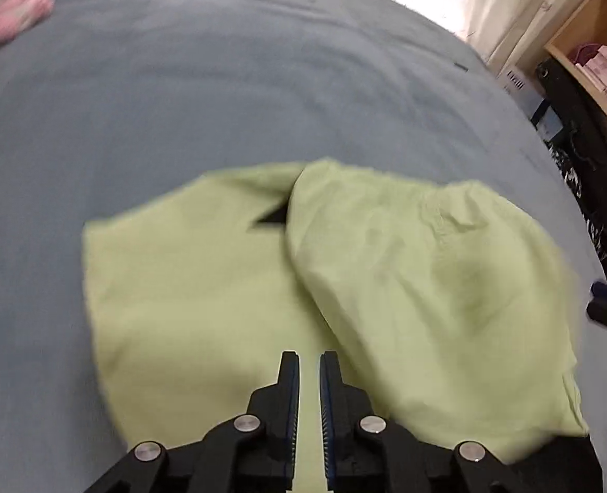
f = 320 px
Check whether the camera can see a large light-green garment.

yes

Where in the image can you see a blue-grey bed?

<151, 101>

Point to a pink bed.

The camera can't see the pink bed from here.

